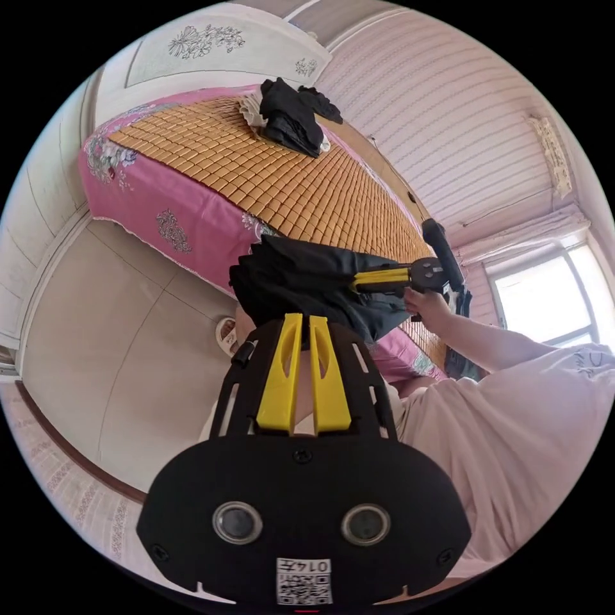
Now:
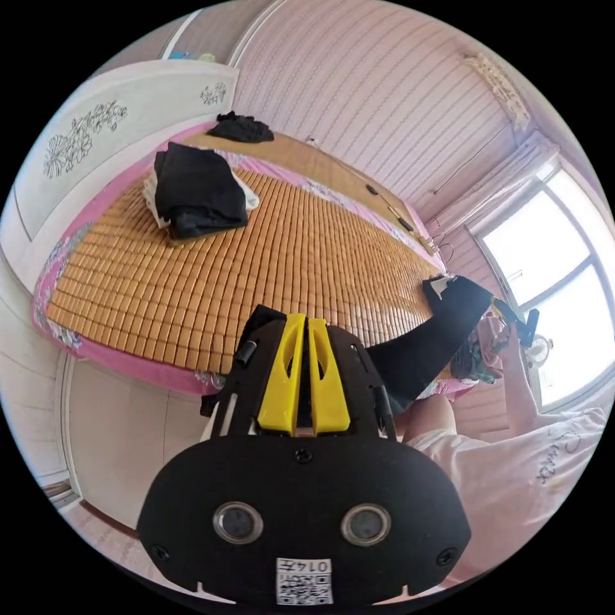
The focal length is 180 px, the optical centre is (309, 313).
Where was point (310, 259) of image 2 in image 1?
[357, 204]
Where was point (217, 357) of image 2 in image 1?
[270, 212]
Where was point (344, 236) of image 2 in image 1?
[384, 210]
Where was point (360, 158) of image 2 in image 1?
[409, 170]
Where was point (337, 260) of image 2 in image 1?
[377, 219]
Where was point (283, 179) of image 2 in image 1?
[346, 150]
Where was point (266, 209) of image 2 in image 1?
[331, 158]
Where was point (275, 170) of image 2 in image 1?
[341, 142]
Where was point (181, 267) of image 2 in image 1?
[259, 152]
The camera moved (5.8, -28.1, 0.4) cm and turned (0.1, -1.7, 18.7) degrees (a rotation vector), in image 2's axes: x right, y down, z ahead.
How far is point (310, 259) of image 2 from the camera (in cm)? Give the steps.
In image 1: (357, 204)
Lens distortion: too large to triangulate
Estimated depth ~ 61.7 cm
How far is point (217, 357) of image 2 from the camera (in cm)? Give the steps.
In image 1: (270, 212)
Lens distortion: too large to triangulate
Estimated depth ~ 35.8 cm
